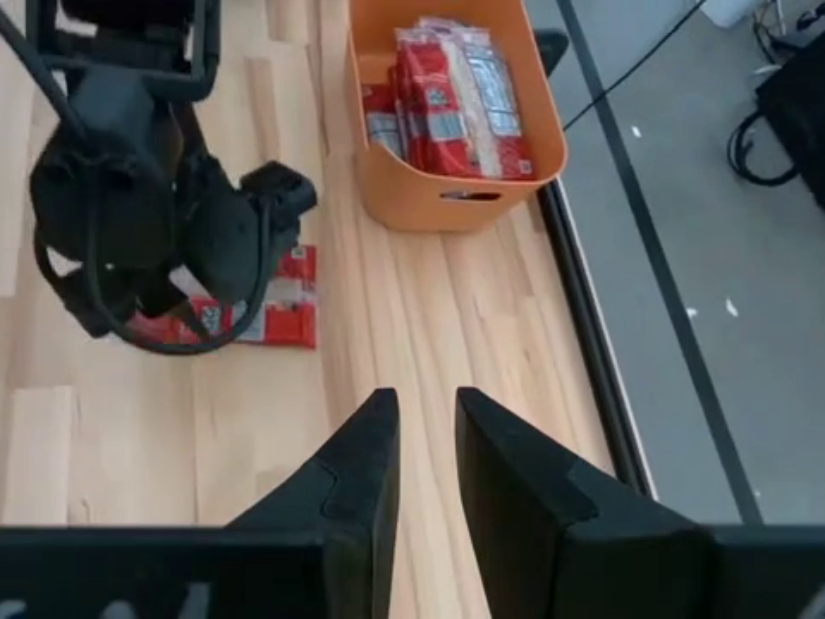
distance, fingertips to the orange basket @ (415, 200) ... 17 inches
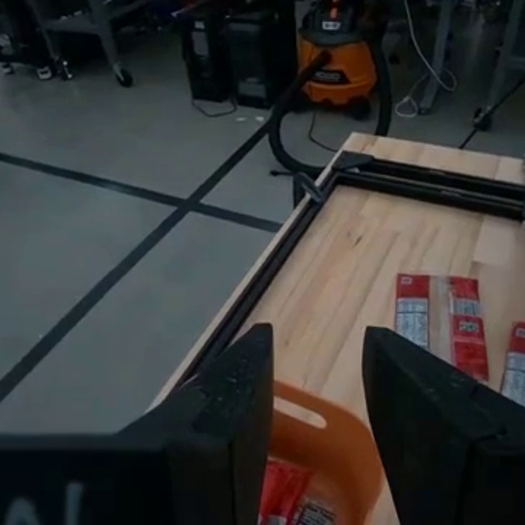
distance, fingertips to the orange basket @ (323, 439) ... 13 inches
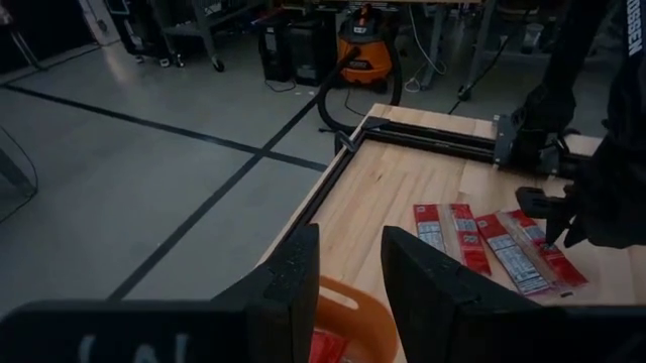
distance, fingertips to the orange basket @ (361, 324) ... 13 inches
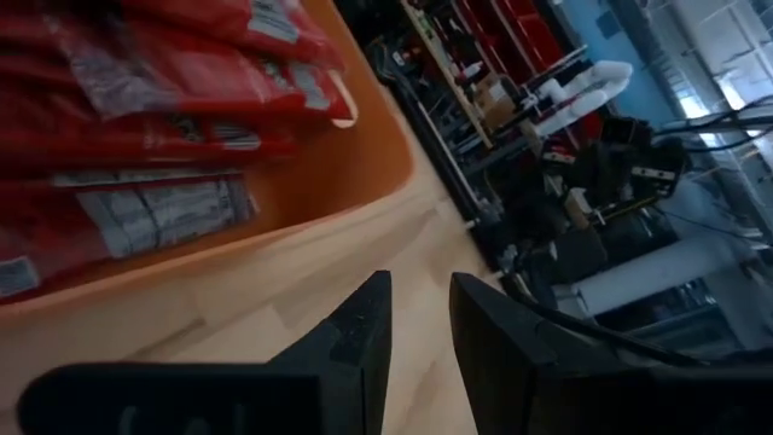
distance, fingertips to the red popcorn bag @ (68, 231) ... 6 inches
